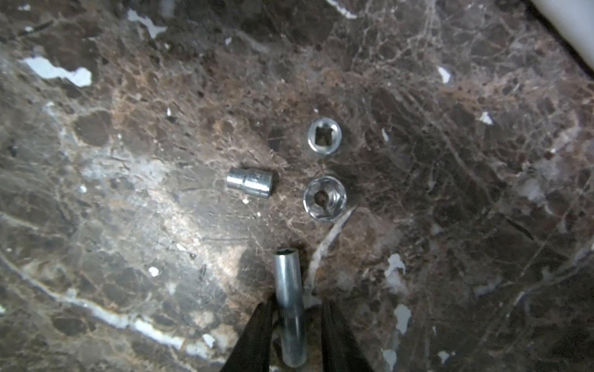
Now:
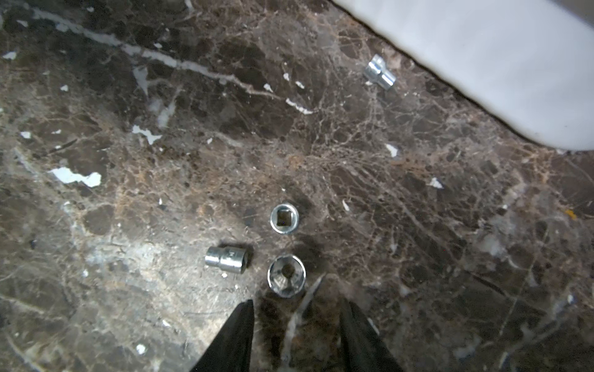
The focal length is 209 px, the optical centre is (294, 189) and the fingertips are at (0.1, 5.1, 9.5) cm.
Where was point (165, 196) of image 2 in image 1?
[174, 105]
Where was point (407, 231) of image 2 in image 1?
[448, 168]
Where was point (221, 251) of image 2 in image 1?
[245, 173]
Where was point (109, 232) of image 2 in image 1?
[107, 143]
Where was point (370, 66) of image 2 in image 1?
out of view
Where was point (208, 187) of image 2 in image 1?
[226, 100]
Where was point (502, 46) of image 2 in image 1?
out of view
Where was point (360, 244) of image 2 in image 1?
[396, 179]
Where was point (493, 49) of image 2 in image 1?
out of view
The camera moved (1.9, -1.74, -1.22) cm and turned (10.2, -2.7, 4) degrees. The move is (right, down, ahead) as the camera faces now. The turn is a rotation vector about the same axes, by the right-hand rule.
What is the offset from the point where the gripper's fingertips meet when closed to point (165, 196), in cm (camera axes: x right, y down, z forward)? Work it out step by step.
Match in image 1: (174, 105)
Lens distortion: small, but non-square pixels can throw off triangulation
Depth ≈ 11.5 cm
Right of the camera = (x - centre x) * depth / focal length = (165 - 294) * 11.5 / 209 = -7.1 cm
Down from the camera = (y - centre y) * depth / focal length = (196 - 189) * 11.5 / 209 = 0.4 cm
Offset = (right, down, depth) - fingertips = (-7.1, 0.4, 11.5) - (0.1, 5.1, 9.5) = (-7.2, -4.7, 2.0) cm
Between the fingers? no
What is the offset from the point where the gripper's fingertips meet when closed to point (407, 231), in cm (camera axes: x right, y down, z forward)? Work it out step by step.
Match in image 1: (448, 168)
Lens distortion: small
With the camera's turn undone = (448, 168) rotated by (-10.2, 2.7, -4) degrees = (462, 194)
Disparity in x = 462 - 407 = 55 px
Pixels from centre = 462 - 294 = 168 px
Depth = (focal length * move right - pixels from centre * move ahead) / disparity = (209 * 1.9 - 168 * (-1.22)) / 55 = (397.1 - (-204.96)) / 55 = 602.06 / 55 = 10.9 cm
Right of the camera ≈ 5.9 cm
Down from the camera ≈ 2.0 cm
Offset = (right, down, depth) - fingertips = (5.9, 2.0, 10.9) - (0.1, 5.1, 9.5) = (5.8, -3.1, 1.4) cm
Between the fingers? no
